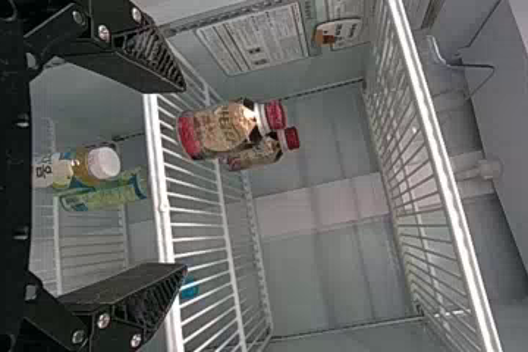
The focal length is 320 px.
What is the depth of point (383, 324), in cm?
56.2
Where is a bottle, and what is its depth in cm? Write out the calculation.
Position in the image: (220, 129)
Edge pixels: (180, 139), (285, 115)
Size in the image = √((285 − 180)² + (139 − 115)²) = 108 px
True size ≈ 13.2 cm
Distance from the camera = focal length × true size ÷ size in the image = 320 × 13.2 ÷ 108 = 39.1 cm
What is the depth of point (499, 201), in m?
0.59
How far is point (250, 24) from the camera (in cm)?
42.6
